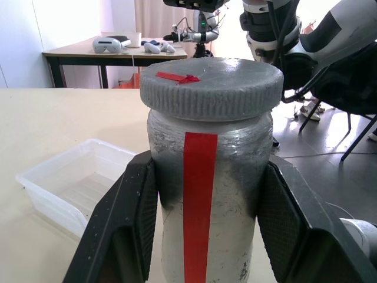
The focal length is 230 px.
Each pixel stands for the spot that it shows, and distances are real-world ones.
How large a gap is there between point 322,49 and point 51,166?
0.39m

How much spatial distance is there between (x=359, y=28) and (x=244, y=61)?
31.8 cm

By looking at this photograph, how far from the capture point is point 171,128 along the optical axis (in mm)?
70

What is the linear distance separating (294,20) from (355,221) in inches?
11.77

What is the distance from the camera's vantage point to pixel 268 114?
2.96 inches

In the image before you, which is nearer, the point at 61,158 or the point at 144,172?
the point at 144,172

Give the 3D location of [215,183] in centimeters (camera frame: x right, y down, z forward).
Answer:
(0.9, 1.3, 7.2)

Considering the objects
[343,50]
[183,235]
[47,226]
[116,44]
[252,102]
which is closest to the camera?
[252,102]

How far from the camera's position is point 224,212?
3.05 inches

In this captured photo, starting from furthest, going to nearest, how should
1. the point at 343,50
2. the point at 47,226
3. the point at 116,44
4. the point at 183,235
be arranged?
the point at 116,44
the point at 343,50
the point at 47,226
the point at 183,235

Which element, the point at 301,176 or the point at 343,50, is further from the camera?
the point at 343,50

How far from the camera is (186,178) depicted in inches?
2.87

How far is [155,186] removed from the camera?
0.09 m

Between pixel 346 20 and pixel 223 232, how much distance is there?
356 mm

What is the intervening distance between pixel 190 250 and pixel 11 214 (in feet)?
0.87

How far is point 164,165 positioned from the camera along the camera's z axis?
3.01 inches

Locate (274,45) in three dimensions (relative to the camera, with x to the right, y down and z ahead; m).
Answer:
(0.121, -0.135, 0.320)

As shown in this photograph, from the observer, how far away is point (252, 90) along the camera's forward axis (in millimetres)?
62

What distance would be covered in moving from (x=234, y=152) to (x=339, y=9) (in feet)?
1.18

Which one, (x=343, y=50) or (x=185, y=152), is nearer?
(x=185, y=152)

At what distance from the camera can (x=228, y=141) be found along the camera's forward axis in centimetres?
6.7

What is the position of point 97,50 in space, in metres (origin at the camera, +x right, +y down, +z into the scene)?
(-0.458, -0.468, 1.179)

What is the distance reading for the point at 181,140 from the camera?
0.225 feet
